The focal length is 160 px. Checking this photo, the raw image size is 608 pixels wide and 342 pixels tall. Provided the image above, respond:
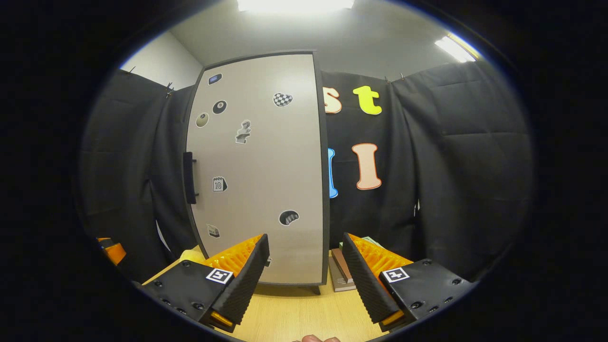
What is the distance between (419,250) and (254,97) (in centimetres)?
118.1

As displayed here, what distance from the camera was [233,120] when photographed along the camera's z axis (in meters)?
0.329

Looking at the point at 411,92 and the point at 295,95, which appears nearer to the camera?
the point at 295,95

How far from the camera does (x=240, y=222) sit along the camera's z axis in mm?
341

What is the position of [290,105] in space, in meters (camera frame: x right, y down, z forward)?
(-0.035, -0.189, 0.332)

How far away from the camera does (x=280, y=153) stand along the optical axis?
0.338 meters

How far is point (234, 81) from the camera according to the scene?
0.323m

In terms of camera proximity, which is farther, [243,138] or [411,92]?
[411,92]

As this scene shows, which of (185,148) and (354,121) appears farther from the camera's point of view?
(354,121)

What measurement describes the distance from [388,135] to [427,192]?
522mm

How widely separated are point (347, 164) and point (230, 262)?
3.338ft

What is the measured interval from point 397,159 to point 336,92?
2.386ft

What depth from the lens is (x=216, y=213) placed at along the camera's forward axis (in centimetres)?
33.5

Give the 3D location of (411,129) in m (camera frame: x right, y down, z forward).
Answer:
(0.684, -0.330, 0.763)

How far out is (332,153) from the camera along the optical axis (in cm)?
101.2

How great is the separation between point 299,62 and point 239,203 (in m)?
0.469

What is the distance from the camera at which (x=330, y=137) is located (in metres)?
1.020

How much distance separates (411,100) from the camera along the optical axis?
72.5 cm

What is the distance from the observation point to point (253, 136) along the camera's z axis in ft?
1.093

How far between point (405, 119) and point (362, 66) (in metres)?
0.665

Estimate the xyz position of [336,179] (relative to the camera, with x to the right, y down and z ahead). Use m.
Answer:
(0.217, 0.036, 1.032)
